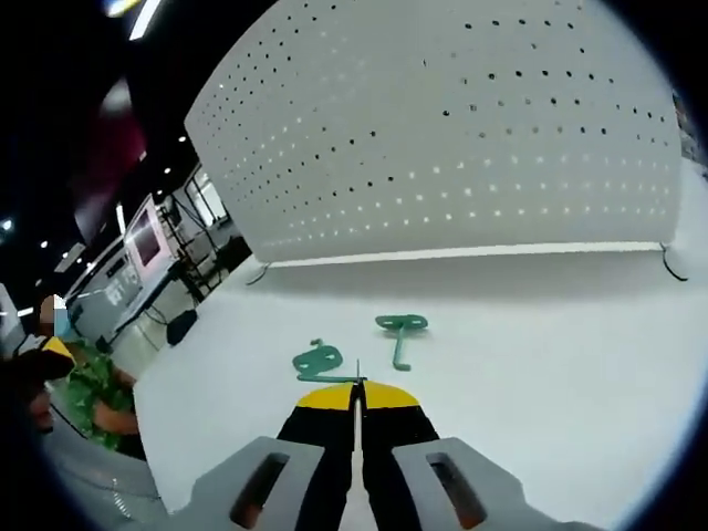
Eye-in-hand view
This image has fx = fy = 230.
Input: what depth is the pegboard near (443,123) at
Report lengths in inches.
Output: 6.6 in.
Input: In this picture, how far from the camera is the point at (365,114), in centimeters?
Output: 19.1 cm.
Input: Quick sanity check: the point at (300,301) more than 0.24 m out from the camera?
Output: Yes.
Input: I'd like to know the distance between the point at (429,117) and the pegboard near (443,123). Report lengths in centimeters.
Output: 1.3 cm.
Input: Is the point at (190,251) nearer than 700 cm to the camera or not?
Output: Yes.
